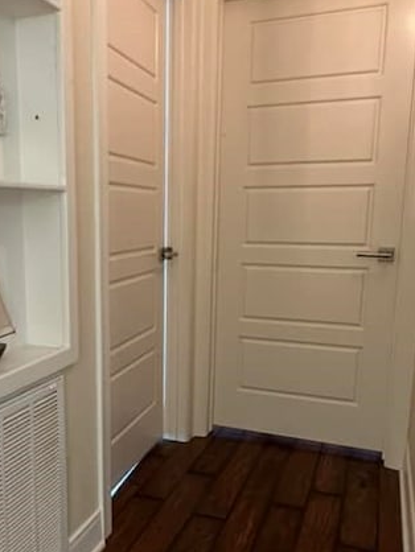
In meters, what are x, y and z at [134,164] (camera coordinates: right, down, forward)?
(-0.32, -0.47, 2.41)

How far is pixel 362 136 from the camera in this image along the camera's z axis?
269 cm

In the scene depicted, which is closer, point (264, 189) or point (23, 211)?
point (23, 211)

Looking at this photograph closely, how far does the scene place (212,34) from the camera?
2.78 m

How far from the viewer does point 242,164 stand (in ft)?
9.42

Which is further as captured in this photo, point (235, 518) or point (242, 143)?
point (242, 143)

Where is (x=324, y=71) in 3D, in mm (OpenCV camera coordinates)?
(520, -925, 2718)

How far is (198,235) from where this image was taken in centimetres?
286

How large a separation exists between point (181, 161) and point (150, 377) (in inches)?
41.7

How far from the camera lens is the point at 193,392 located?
2.91 metres

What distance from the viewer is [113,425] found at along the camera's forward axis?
232 centimetres

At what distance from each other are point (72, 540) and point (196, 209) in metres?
1.67

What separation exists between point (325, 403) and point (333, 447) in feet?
0.80

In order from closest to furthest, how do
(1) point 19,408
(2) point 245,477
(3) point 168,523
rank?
1. (1) point 19,408
2. (3) point 168,523
3. (2) point 245,477

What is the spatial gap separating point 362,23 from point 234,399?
1883mm

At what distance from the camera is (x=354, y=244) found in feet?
9.01

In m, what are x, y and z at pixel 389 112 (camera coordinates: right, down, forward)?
(0.79, -0.71, 2.64)

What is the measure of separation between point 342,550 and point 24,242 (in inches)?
61.1

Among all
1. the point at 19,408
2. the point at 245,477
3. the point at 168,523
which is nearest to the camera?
the point at 19,408

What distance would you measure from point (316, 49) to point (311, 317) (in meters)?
1.25

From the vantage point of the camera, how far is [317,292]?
2.82 meters

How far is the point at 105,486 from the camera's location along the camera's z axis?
6.47 ft
